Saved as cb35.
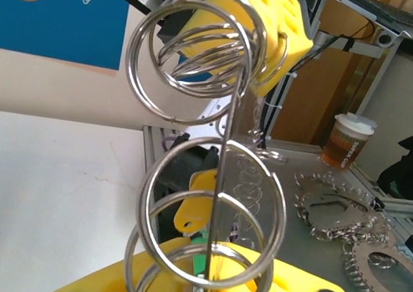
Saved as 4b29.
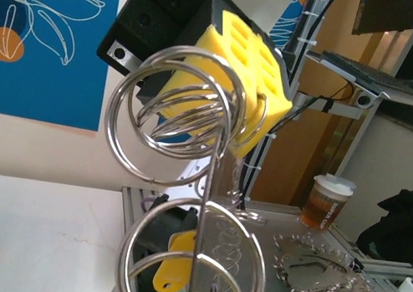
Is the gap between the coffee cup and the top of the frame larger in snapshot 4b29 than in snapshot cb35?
yes

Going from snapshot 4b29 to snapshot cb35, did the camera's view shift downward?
yes

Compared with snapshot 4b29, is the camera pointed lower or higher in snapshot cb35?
lower

